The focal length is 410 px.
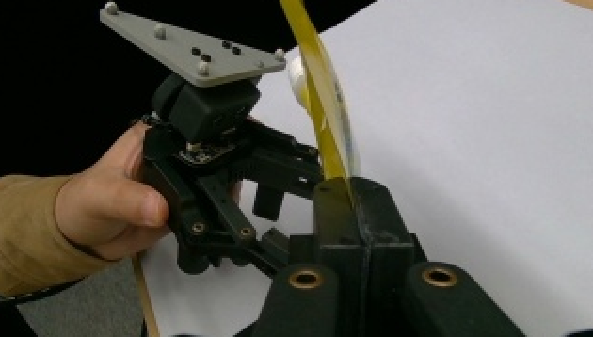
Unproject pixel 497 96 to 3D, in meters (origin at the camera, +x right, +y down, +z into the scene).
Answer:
(0.184, -0.065, 0.367)

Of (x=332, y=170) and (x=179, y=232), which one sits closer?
(x=332, y=170)

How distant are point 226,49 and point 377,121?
0.202 m

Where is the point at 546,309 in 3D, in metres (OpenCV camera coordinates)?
(0.153, 0.086, 0.240)

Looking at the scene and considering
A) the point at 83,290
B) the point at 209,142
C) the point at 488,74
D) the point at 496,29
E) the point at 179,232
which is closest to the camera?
the point at 179,232

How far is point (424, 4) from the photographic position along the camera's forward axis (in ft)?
1.645

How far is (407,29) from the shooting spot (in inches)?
18.83

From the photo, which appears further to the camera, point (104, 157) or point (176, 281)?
point (176, 281)

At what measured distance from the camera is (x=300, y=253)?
0.091 m

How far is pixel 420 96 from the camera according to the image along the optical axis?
39.6 centimetres

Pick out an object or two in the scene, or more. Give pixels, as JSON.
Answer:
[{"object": "thin yellow film", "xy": [322, 78]}]

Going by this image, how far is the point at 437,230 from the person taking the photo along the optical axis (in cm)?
29.8

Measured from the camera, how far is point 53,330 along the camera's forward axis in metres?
1.199

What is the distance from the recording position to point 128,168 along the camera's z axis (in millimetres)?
232

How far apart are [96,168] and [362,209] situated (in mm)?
196

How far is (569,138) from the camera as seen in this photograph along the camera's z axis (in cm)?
31.6

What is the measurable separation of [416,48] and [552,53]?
132mm

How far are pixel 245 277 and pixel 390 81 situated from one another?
24.6cm
